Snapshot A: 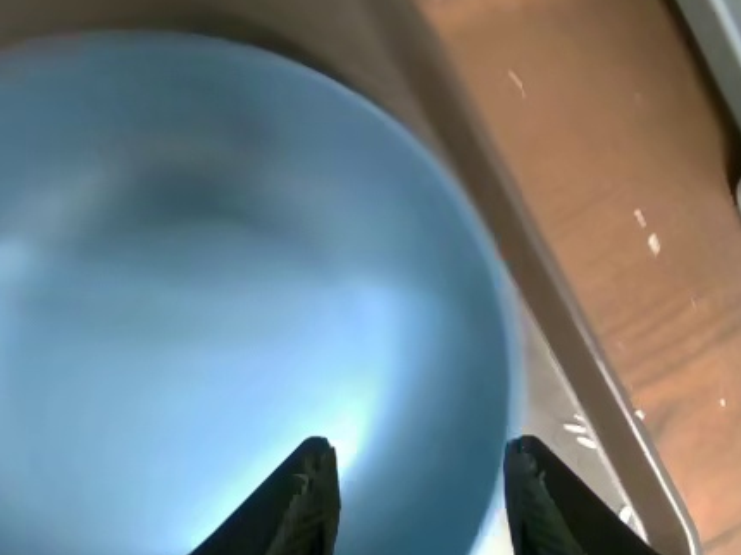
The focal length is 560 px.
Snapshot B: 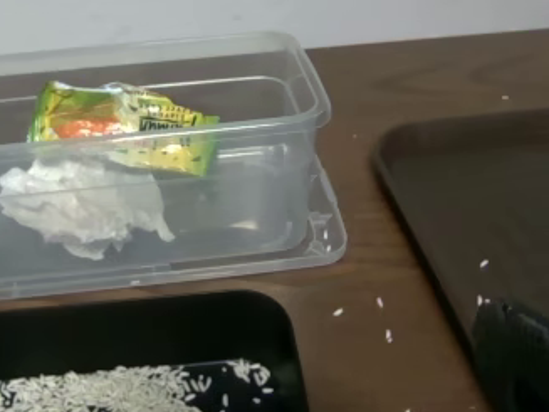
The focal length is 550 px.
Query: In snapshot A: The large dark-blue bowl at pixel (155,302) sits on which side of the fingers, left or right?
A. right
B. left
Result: B.
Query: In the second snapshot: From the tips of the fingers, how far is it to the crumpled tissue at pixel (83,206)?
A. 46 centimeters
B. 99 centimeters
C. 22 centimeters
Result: C.
